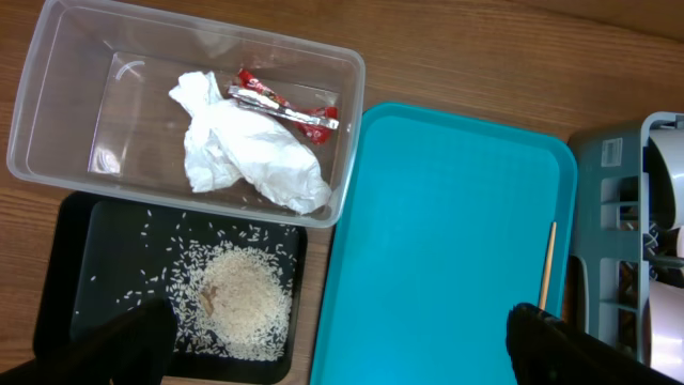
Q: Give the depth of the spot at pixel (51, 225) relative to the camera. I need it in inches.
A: roughly 15.7 in
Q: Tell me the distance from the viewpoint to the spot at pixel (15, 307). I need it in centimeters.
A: roughly 39.1 cm
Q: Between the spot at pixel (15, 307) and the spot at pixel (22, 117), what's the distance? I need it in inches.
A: roughly 8.9 in
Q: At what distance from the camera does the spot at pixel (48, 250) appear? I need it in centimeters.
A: roughly 39.8 cm
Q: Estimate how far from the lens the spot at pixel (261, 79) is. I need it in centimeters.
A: roughly 43.6 cm
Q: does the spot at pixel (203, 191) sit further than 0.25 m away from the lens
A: yes
